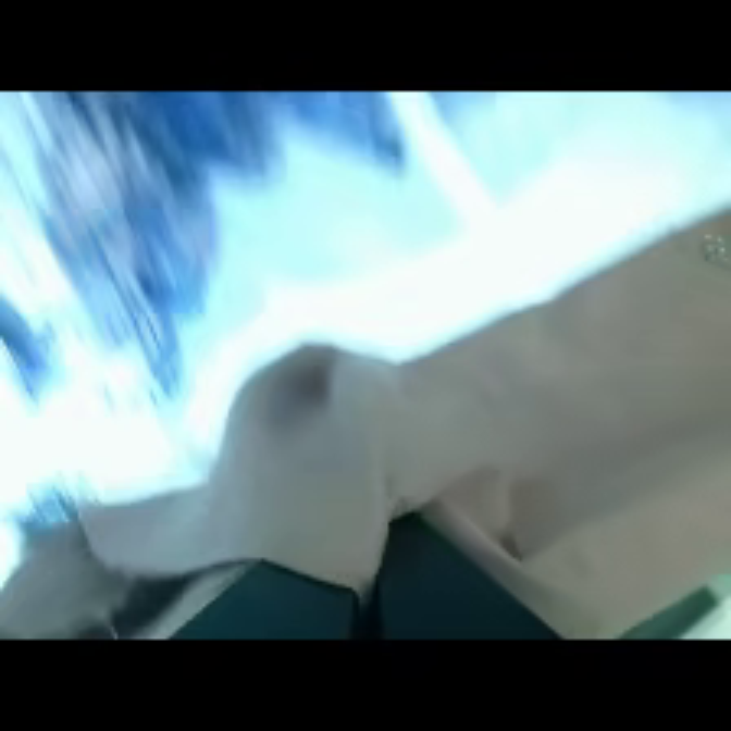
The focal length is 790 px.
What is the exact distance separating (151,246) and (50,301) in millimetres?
86

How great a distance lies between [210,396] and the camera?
53.3cm

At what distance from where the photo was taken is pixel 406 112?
0.72 metres

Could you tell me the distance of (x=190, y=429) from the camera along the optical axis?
1.698 feet

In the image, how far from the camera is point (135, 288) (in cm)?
55.3

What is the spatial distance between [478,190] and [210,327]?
0.29 m

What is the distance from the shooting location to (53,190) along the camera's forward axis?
56.5 centimetres

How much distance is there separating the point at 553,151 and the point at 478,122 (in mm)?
77

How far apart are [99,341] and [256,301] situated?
0.12 m

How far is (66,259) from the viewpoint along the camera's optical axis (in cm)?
54.6

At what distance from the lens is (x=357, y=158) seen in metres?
0.67

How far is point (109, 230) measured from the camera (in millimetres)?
567

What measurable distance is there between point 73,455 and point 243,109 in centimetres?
33.3

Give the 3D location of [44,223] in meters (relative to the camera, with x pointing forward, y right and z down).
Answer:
(0.552, -0.209, -0.110)

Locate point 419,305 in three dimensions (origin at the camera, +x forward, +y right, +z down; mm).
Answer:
(624, 63, -59)

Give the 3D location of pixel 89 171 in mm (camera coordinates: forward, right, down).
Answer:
(582, -186, -155)

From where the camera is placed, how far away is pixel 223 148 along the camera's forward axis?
63.3 cm

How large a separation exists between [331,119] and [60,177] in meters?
0.24

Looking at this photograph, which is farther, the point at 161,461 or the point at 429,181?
the point at 429,181
